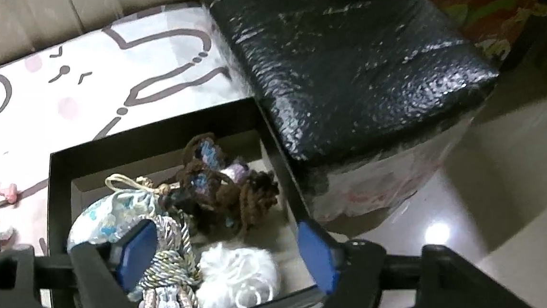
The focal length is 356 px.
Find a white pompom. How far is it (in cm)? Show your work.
Position in the image: (240, 272)
Edges: (201, 282), (280, 273)
Span in the image = √((280 − 201)² + (282 − 273)²) = 80 px
Physical span ≈ 5.8 cm
Distance from the camera = focal length × physical span ÷ span in the image = 356 × 5.8 ÷ 80 = 25.8 cm
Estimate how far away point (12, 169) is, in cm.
37.5
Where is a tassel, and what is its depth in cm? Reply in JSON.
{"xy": [170, 265], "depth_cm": 24.7}
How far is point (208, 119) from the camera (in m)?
0.32
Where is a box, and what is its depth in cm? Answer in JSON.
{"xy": [58, 188], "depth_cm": 29.1}
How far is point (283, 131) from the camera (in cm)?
29.1
